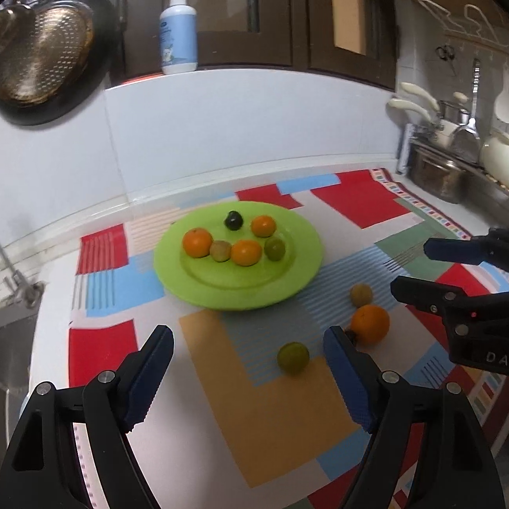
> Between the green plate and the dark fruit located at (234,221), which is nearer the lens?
green plate
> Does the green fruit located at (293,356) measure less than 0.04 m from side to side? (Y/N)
Y
